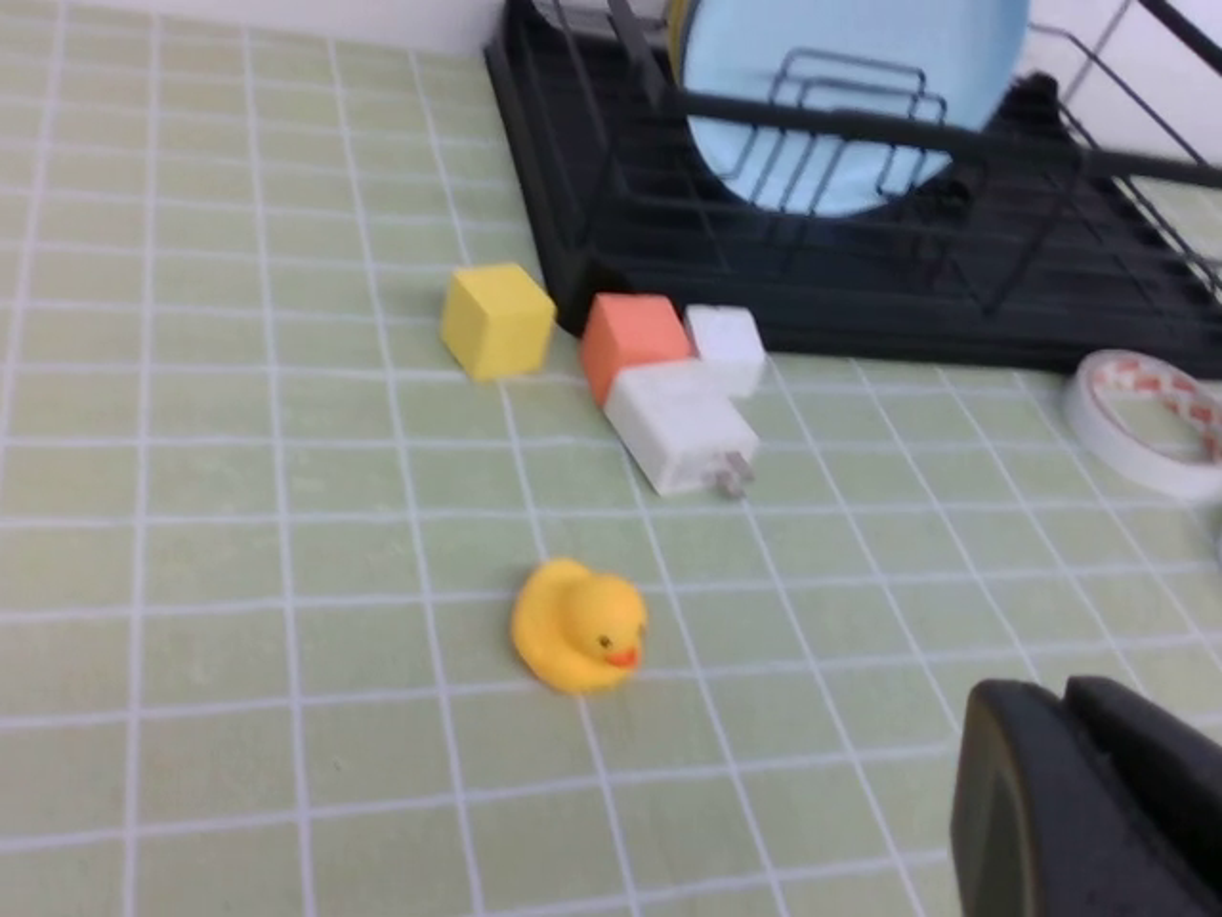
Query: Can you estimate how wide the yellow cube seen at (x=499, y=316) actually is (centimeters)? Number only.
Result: 4.9
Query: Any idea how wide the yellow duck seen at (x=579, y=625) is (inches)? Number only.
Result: 1.9
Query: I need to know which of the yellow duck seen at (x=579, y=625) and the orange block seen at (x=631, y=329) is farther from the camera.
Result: orange block
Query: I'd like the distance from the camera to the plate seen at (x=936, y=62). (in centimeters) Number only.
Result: 65.5
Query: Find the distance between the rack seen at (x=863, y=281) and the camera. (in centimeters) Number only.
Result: 60.7
